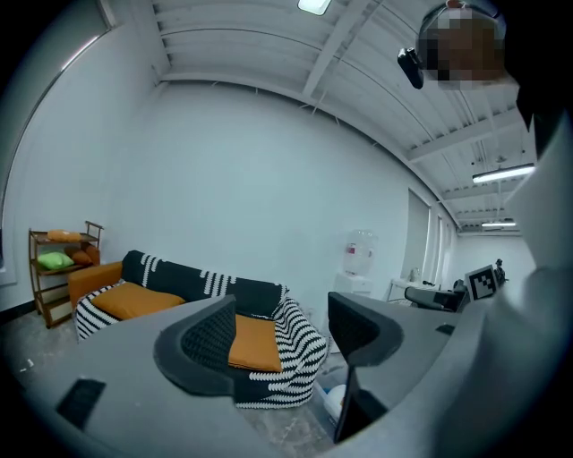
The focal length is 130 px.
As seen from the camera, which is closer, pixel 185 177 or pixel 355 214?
pixel 185 177

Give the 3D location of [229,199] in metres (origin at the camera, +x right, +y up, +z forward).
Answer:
(-0.487, 0.269, 1.131)

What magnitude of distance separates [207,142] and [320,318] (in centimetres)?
218.8

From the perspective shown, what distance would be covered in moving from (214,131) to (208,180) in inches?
21.61

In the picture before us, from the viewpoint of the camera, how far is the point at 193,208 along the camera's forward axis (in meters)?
1.046

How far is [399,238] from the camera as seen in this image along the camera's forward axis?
170.9 centimetres

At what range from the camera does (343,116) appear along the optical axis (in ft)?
4.314

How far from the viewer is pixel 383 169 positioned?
5.462 feet

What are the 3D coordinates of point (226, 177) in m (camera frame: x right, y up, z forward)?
(-0.526, 0.481, 1.131)

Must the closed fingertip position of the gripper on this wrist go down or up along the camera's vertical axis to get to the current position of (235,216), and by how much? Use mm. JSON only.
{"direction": "up", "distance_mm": 179}

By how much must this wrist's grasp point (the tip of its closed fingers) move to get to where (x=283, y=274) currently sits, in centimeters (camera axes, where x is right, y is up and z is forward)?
(-2.1, -35.8, 111.9)

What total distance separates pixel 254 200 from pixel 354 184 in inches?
47.28

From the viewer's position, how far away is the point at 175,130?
98.7cm

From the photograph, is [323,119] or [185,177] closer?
[185,177]

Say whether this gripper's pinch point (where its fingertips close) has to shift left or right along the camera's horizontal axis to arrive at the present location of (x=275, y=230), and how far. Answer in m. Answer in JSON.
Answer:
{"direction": "left", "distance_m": 0.095}

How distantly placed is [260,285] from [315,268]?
56.9 cm

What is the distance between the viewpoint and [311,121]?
1.381 metres

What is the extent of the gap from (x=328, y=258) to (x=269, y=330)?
0.895m

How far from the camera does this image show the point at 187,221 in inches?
40.44

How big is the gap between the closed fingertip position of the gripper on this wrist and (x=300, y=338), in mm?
825

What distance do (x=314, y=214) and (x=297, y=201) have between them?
0.704 feet

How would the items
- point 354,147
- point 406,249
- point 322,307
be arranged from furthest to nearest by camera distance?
point 406,249
point 354,147
point 322,307

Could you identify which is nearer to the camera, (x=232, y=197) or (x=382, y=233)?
(x=232, y=197)

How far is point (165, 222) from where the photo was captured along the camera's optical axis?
96.9cm

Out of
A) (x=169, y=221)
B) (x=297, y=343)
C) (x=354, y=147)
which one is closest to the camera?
(x=297, y=343)

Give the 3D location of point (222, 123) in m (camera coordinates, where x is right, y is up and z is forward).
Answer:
(-0.650, 1.116, 1.123)

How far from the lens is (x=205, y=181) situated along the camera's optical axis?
3.540 ft
